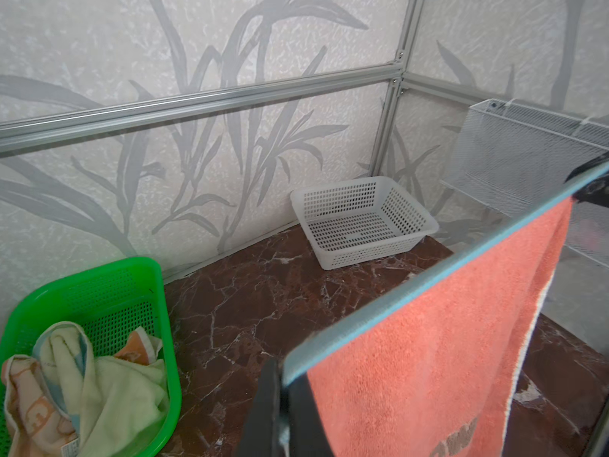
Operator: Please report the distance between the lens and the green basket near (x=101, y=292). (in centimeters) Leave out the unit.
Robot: 54.6
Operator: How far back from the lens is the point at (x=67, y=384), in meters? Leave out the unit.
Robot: 0.392
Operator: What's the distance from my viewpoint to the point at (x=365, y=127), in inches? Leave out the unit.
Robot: 33.5
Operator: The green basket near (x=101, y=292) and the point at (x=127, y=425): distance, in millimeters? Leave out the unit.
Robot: 289
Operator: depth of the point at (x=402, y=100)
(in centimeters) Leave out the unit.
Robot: 80.7
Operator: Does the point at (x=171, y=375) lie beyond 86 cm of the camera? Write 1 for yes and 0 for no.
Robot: 0
